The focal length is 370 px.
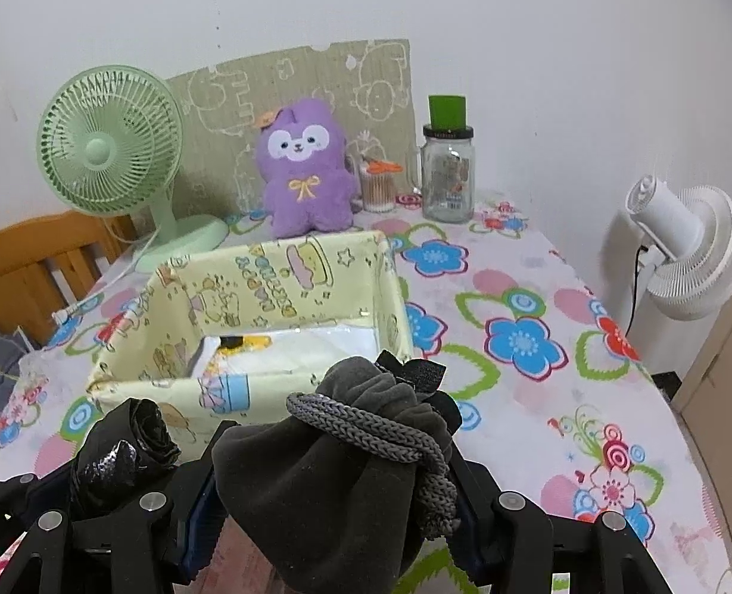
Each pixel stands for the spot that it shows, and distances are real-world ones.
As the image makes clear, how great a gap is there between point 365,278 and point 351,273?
0.013 m

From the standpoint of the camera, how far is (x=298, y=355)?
26.8cm

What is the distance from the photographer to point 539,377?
27.9cm

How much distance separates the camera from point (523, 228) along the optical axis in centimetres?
51.1

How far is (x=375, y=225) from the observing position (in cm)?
53.5

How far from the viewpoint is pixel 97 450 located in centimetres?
8.7

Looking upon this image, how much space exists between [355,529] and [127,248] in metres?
0.712

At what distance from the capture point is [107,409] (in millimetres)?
170

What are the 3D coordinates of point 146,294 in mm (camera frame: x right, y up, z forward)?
(-171, 6, 251)

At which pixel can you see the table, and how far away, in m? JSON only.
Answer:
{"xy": [543, 309], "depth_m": 0.353}

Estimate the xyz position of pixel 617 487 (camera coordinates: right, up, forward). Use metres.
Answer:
(0.183, -0.126, 0.187)

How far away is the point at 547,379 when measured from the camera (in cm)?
27.8

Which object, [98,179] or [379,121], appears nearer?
[98,179]

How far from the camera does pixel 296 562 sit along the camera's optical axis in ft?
0.195

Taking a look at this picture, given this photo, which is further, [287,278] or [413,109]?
[413,109]

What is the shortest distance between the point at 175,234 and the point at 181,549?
1.865 feet

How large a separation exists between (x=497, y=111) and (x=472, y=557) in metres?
0.661

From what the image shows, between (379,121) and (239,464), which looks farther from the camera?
(379,121)
